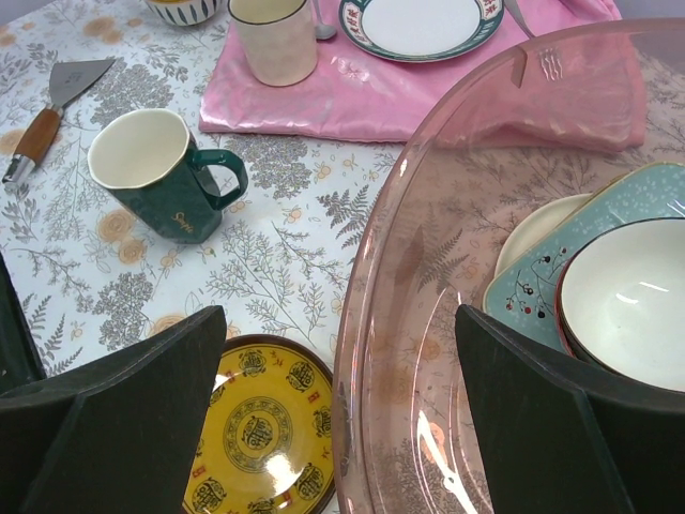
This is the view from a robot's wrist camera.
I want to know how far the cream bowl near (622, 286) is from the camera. 26.5 centimeters.
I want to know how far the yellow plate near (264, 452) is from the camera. 31.6 centimeters.
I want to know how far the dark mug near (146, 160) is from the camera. 33.7 centimeters.
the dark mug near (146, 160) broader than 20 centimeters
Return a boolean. False
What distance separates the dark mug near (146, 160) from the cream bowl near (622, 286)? 35.8 centimeters.
